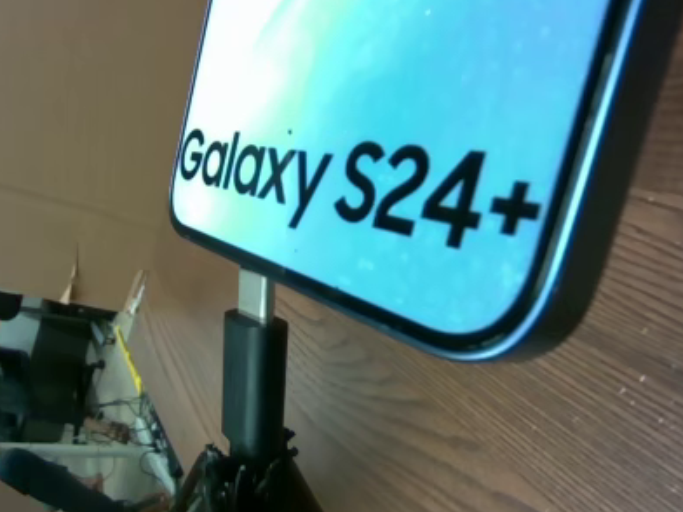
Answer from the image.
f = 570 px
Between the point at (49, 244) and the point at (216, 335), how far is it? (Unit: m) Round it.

approx. 0.32 m

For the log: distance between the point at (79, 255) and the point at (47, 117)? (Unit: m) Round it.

approx. 0.20 m

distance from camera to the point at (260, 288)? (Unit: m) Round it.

approx. 0.08 m

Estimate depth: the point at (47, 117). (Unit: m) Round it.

approx. 0.70 m

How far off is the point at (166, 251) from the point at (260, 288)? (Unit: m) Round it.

approx. 0.76 m

